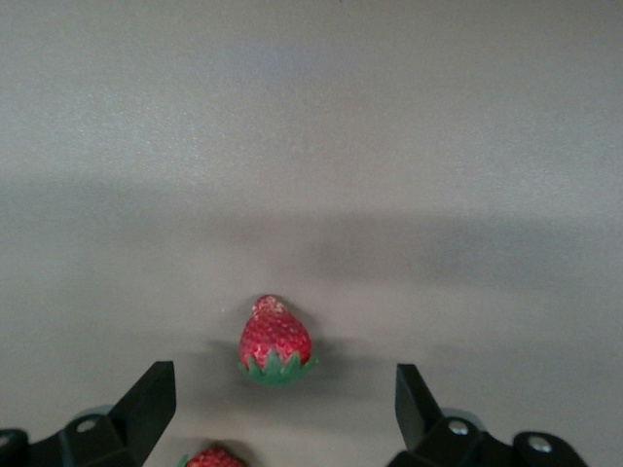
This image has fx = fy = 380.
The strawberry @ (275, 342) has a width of 3.1 cm.
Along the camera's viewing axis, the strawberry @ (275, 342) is 14.9 cm out.
